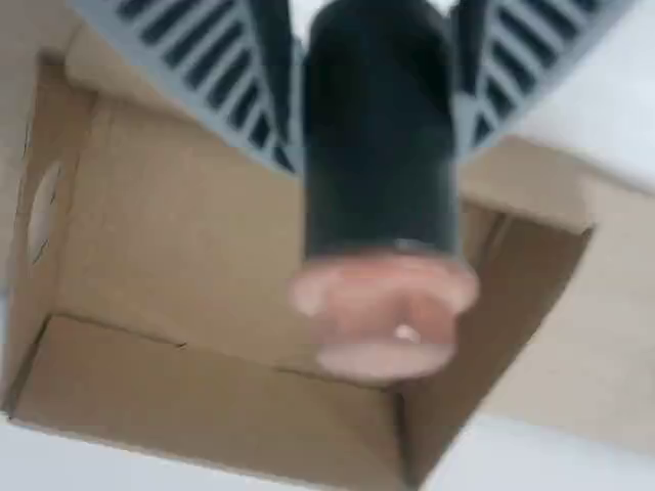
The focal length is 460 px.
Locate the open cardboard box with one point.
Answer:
[206,257]

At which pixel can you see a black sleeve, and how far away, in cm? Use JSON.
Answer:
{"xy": [379, 134], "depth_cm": 9.8}

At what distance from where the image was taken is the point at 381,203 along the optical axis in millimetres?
94

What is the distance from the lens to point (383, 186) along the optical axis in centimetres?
9.5
